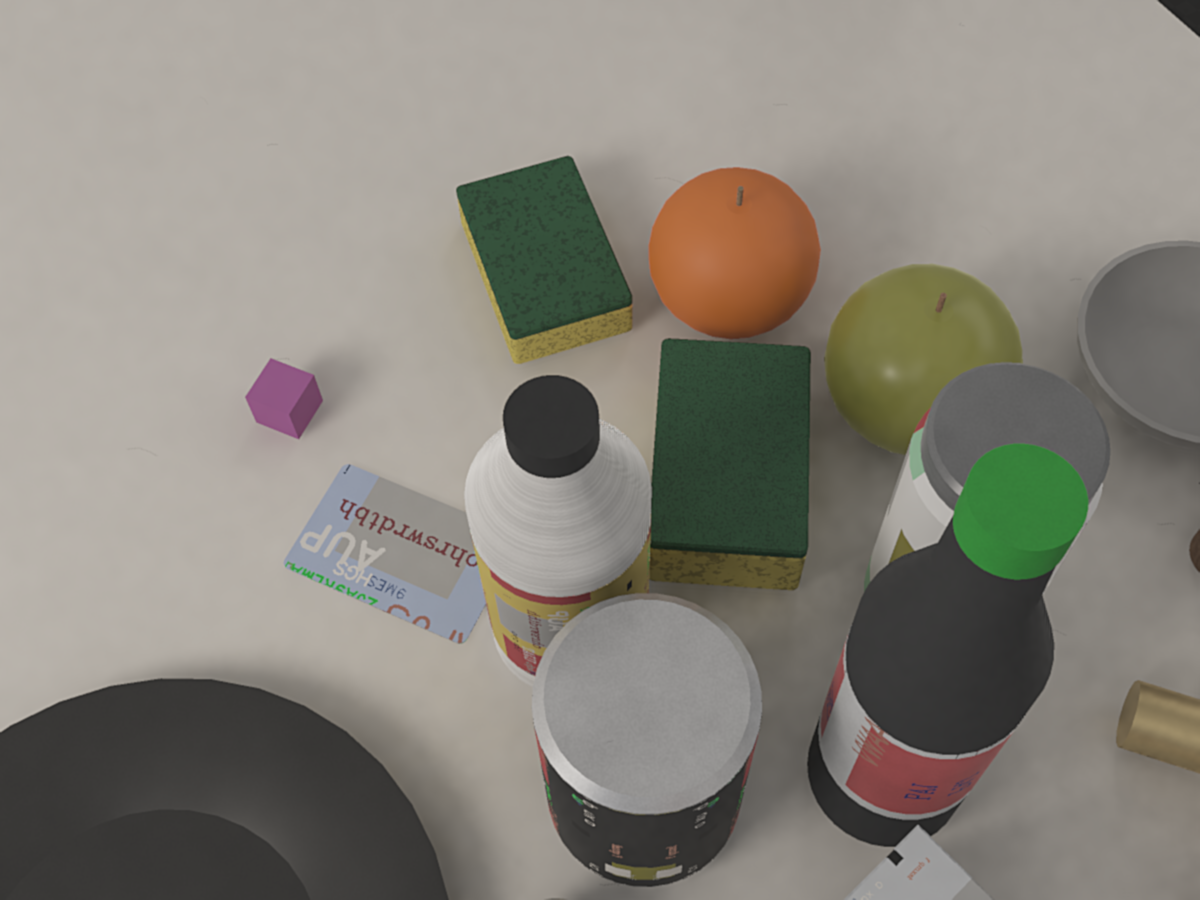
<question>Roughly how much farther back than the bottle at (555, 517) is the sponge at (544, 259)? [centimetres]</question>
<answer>about 18.5 centimetres</answer>
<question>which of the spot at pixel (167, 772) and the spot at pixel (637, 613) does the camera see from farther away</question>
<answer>the spot at pixel (167, 772)</answer>
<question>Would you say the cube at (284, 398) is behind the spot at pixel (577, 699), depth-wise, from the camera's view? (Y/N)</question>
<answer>Y</answer>
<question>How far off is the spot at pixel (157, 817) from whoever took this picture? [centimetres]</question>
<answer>about 55.7 centimetres</answer>
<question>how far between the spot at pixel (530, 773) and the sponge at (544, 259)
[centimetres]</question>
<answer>about 22.7 centimetres</answer>
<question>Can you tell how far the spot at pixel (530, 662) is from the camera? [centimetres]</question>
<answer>about 55.8 centimetres</answer>
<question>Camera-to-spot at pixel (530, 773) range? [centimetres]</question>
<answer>about 56.6 centimetres</answer>
